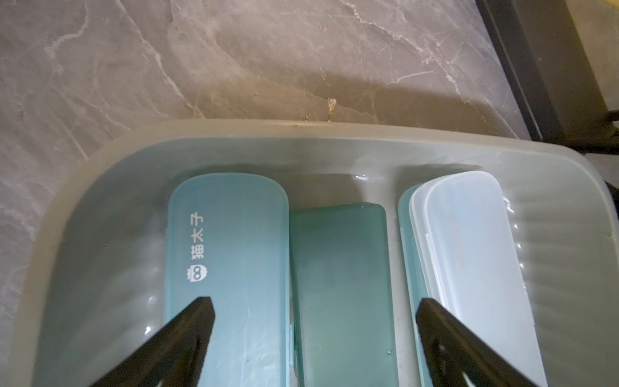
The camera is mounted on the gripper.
Prompt: Does the light blue case at pixel x=226, y=234 lie left or right of the jaws?
Response: Left

Prompt: How far to go forward till I'm level with the light blue case at pixel x=226, y=234?
Response: 1.8 inches

